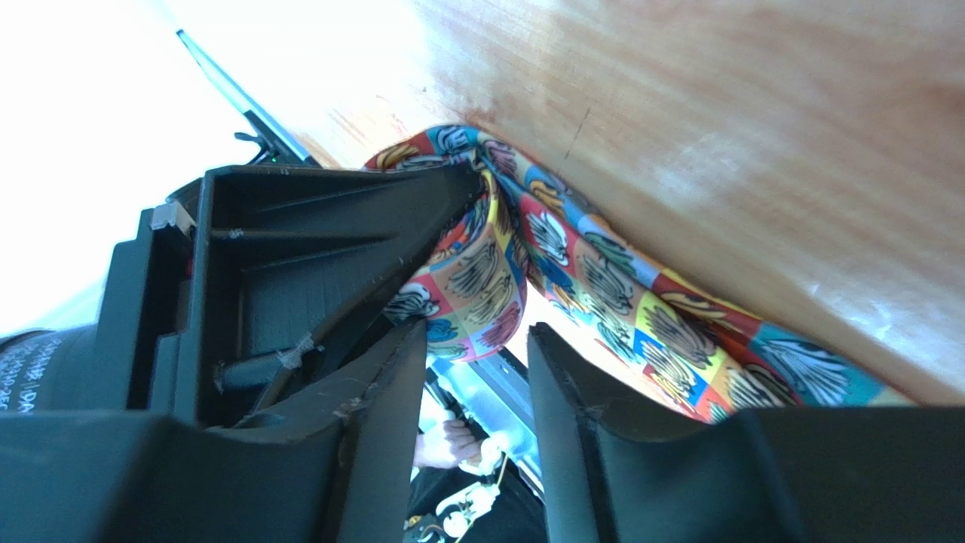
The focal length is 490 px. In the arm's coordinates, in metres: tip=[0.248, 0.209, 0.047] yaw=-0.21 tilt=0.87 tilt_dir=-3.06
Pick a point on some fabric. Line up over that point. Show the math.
Fabric: at (718, 360)
Where the gripper would land: (505, 299)
Gap right in the image ~ 0.053 m
Gap up in the image ~ 0.029 m, after correcting for the viewing angle (in raw pixels, the point is below the landing spot)
Image right, in the arm's axes = (cos(yaw), sin(yaw)) = (cos(-0.21), sin(-0.21)) = (0.978, -0.208)
Image up, in the arm's axes = (-sin(yaw), cos(yaw)) = (0.208, 0.978)
Move = gap right * image right + gap up * image up = 0.053 * (0.978, -0.208) + 0.029 * (0.208, 0.978) = (0.058, 0.017) m
Goal = tip + move = (0.248, 0.209) + (0.058, 0.017) = (0.306, 0.226) m
Distance to move = sqrt(0.058**2 + 0.017**2) = 0.060 m
Lined up before the move (within 0.02 m)? 0.060 >= 0.02, so no
